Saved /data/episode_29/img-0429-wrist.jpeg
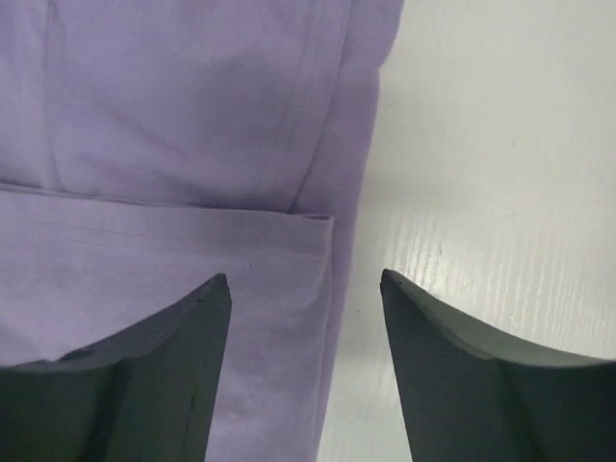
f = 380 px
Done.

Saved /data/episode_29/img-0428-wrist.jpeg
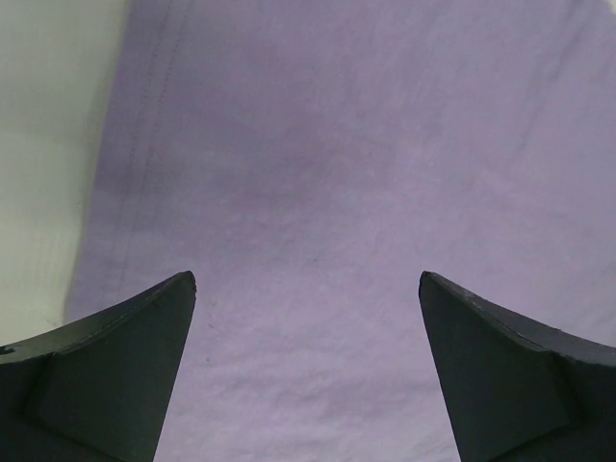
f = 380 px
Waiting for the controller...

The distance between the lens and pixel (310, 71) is 16.8 centimetres.
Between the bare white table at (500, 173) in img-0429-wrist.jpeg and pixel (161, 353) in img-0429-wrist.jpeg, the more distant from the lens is the bare white table at (500, 173) in img-0429-wrist.jpeg.
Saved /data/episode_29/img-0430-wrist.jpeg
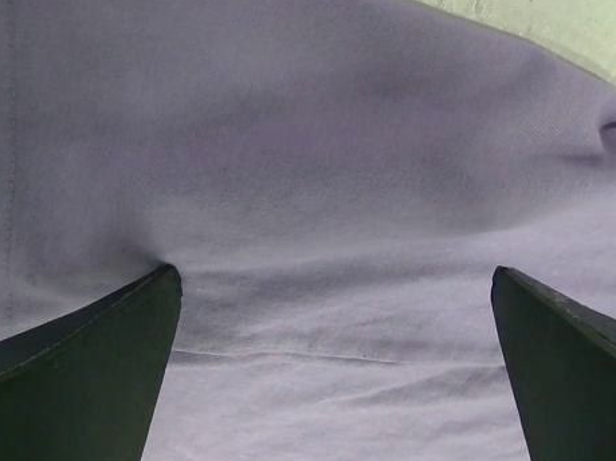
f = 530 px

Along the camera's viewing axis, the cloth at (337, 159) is 13.5 centimetres out.
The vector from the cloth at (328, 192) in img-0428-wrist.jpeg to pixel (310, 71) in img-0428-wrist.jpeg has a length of 5.8 centimetres.
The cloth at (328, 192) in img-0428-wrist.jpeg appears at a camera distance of 19.4 centimetres.
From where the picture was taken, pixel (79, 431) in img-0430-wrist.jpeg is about 9.6 centimetres away.
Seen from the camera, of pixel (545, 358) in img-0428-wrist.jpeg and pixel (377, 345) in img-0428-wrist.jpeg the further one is pixel (377, 345) in img-0428-wrist.jpeg.
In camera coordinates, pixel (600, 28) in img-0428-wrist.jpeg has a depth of 20.7 centimetres.
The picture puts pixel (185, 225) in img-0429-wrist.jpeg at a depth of 19.4 centimetres.
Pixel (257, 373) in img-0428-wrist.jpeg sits 22.6 centimetres from the camera.
